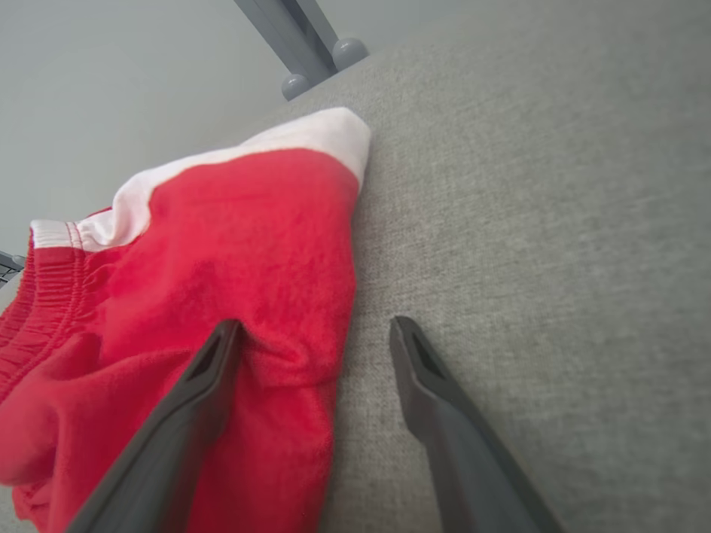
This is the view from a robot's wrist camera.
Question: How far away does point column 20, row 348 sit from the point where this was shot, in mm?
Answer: 128 millimetres from the camera.

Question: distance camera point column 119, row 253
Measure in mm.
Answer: It's roughly 150 millimetres from the lens.

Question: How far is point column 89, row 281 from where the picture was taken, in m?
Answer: It's about 0.142 metres away.

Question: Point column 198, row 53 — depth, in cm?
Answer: The depth is 44.4 centimetres.

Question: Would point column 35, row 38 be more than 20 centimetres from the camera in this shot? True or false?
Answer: True.

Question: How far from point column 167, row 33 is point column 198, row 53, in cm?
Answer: It's about 3.8 centimetres.

